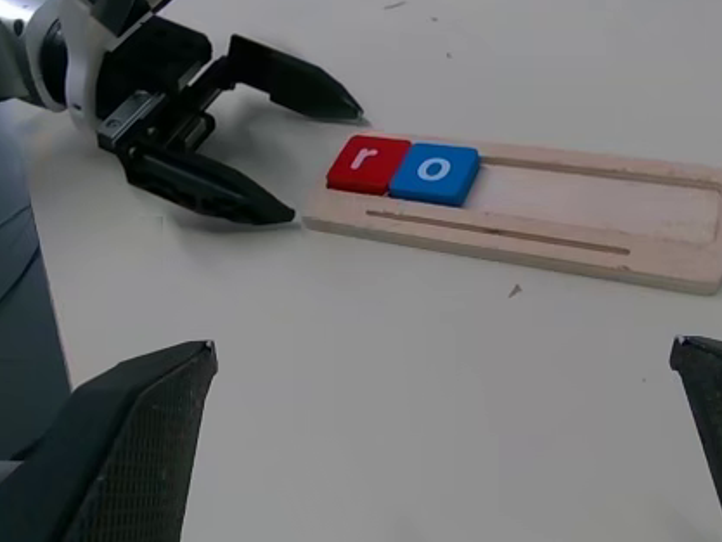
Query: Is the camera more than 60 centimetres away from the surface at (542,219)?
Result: No.
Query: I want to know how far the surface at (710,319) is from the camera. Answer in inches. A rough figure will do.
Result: Approx. 9 inches.
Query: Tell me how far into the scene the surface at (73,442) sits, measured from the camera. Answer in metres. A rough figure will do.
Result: Approx. 0.07 metres.
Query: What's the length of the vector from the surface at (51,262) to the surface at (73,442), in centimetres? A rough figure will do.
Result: Approx. 28 centimetres.
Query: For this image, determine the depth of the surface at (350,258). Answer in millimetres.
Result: Approx. 280 millimetres.
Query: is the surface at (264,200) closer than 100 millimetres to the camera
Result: No.
